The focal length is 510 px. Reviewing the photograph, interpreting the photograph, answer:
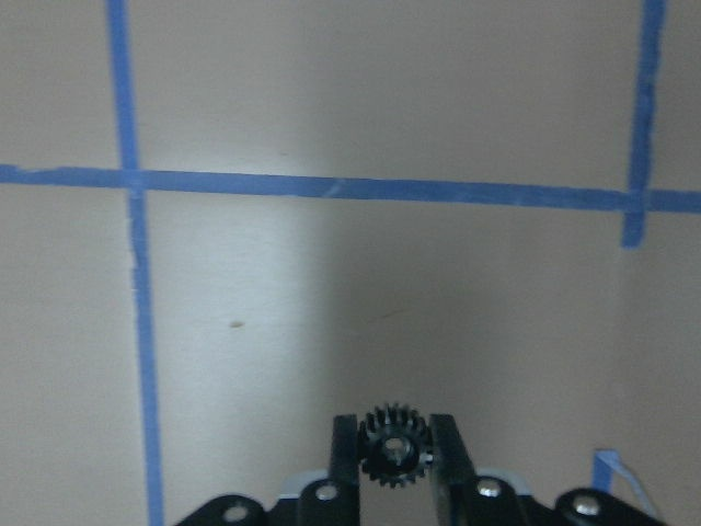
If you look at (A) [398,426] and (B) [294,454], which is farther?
(B) [294,454]

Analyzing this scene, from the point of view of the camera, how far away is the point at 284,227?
0.878 feet

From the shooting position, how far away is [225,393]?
0.29 metres

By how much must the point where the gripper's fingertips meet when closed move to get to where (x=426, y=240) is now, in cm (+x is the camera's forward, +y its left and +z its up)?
(9.8, -2.5, 7.0)

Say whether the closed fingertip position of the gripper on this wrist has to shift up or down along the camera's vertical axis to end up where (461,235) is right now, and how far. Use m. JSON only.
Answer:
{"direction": "up", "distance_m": 0.073}

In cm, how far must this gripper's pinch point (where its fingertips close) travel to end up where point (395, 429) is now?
1.8

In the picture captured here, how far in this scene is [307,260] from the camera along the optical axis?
269 mm

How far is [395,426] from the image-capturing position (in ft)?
0.49

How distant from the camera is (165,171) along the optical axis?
0.890ft

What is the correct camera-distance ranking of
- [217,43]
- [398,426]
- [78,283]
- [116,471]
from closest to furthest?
[398,426], [217,43], [78,283], [116,471]

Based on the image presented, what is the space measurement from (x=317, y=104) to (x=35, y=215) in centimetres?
17.4

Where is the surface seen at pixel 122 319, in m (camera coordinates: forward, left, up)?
(0.293, 0.133, -0.031)

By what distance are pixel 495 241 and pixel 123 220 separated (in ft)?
0.66

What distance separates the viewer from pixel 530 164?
243mm

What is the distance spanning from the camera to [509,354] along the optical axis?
263 mm

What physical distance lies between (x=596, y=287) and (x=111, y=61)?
0.27 meters

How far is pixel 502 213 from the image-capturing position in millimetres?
250

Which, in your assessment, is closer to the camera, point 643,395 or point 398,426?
point 398,426

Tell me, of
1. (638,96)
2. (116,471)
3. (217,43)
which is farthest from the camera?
(116,471)

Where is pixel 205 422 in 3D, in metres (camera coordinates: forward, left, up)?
(0.298, 0.087, -0.092)

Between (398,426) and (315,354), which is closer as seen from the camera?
(398,426)

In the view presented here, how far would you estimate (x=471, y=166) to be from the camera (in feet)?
0.81

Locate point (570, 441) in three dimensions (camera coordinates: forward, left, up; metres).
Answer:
(0.267, -0.114, -0.093)

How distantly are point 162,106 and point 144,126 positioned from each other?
15 mm

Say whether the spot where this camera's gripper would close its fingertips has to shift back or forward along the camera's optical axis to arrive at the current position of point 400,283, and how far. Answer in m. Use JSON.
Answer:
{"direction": "forward", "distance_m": 0.104}

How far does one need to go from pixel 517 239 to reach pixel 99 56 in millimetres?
235

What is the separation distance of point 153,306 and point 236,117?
115 millimetres
